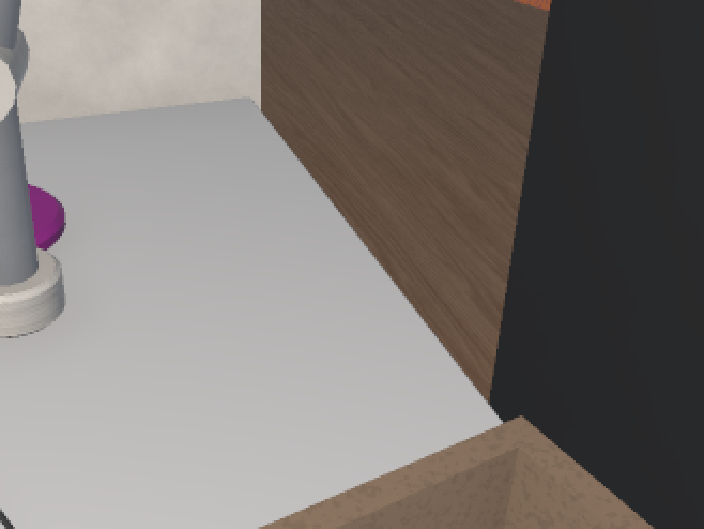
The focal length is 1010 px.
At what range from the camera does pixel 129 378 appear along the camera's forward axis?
64.8 cm

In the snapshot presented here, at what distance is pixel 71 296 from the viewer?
722 millimetres

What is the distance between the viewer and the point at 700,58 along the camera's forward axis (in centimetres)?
94.3

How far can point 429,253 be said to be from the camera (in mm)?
2362

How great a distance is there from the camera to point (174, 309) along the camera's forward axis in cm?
71.5

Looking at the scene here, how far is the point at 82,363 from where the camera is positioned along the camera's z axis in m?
0.658

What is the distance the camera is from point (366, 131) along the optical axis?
292.3 cm
